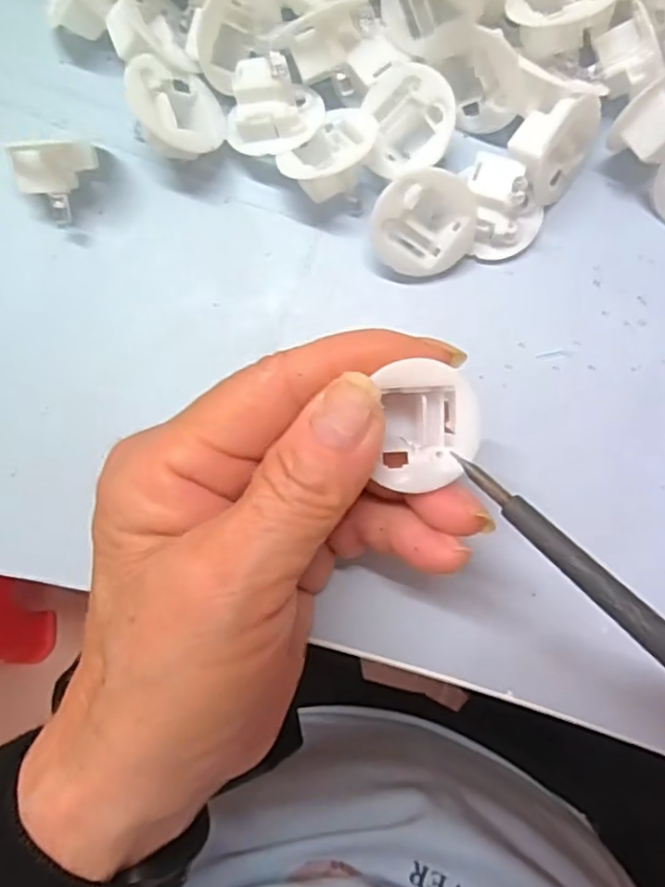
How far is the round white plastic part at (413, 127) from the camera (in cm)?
20.5
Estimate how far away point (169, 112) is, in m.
0.204
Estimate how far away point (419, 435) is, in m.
0.160
